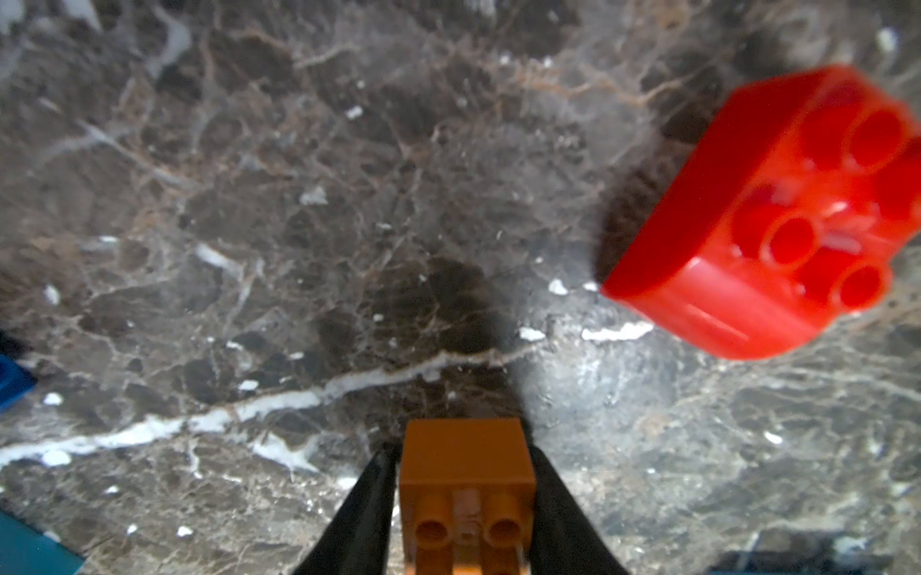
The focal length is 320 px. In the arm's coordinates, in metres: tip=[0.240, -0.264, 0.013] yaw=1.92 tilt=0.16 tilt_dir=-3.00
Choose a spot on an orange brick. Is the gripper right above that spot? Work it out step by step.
Orange brick: pixel (466, 463)
Where the gripper would land: (452, 461)
Gap right in the picture ~ 0.003 m
Gap up in the picture ~ 0.013 m
Picture right, in the arm's axes = (cos(yaw), sin(yaw)) = (cos(1.92), sin(1.92)) = (-0.342, 0.940)
Picture up, in the arm's axes = (-sin(yaw), cos(yaw)) = (-0.940, -0.342)
Move = gap right * picture right + gap up * picture up = 0.003 * (-0.342, 0.940) + 0.013 * (-0.940, -0.342) = (-0.013, -0.002) m
Goal = tip + move = (0.240, -0.264) + (-0.013, -0.002) = (0.227, -0.266) m
Distance to move = sqrt((-0.013)**2 + (-0.002)**2) = 0.013 m
Lined up (within 0.02 m)? 0.013 < 0.02, so yes
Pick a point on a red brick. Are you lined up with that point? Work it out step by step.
Red brick: pixel (767, 220)
Where the gripper would land: (452, 461)
Gap right in the picture ~ 0.050 m
Gap up in the picture ~ 0.070 m
Picture right, in the arm's axes = (cos(yaw), sin(yaw)) = (cos(1.92), sin(1.92)) = (-0.342, 0.940)
Picture up, in the arm's axes = (-sin(yaw), cos(yaw)) = (-0.940, -0.342)
Move = gap right * picture right + gap up * picture up = 0.050 * (-0.342, 0.940) + 0.070 * (-0.940, -0.342) = (-0.083, 0.023) m
Goal = tip + move = (0.240, -0.264) + (-0.083, 0.023) = (0.157, -0.241) m
Distance to move = sqrt((-0.083)**2 + 0.023**2) = 0.086 m
Lined up (within 0.02 m)? 0.086 >= 0.02, so no
